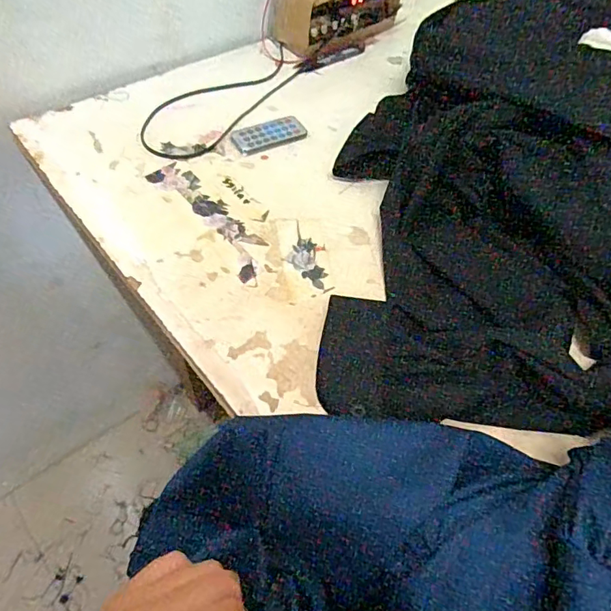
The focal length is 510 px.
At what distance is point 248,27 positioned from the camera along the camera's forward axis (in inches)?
27.92

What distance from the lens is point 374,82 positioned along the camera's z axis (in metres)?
0.674

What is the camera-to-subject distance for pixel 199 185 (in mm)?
550

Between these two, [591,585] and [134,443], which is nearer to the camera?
[591,585]

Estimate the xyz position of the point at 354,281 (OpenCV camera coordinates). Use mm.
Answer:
(46, -22, 484)

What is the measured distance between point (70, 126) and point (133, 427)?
2.378 feet

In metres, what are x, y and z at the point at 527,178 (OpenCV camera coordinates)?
(0.213, -0.121, 0.490)

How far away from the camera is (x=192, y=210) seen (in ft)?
1.731

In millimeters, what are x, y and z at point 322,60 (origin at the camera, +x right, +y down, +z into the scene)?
(23, -331, 693)

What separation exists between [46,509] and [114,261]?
798mm

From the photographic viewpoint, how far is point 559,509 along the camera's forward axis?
34.3 centimetres

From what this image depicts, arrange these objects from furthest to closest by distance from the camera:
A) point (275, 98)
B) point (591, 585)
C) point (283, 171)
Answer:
point (275, 98)
point (283, 171)
point (591, 585)

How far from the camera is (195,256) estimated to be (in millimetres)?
494

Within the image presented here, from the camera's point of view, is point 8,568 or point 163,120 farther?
point 8,568

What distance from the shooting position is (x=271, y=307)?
1.516 feet

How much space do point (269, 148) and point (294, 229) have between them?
12.7cm

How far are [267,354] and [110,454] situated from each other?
32.60 inches

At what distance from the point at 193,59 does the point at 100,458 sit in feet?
2.706

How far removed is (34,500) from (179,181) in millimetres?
832

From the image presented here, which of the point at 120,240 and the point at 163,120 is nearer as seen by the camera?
the point at 120,240

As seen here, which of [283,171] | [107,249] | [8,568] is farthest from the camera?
[8,568]

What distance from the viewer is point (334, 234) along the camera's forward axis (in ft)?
1.704

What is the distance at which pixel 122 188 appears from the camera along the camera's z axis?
0.537 m
